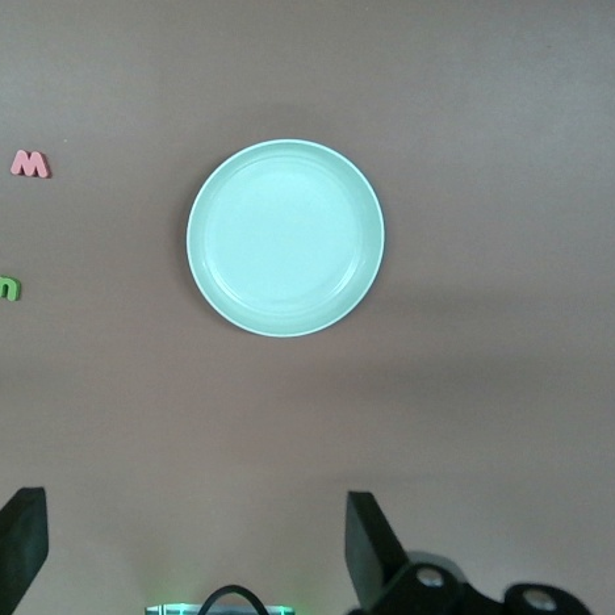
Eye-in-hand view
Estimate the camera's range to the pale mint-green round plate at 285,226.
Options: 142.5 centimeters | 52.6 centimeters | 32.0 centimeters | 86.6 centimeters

52.6 centimeters

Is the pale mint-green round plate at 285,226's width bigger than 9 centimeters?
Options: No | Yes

Yes

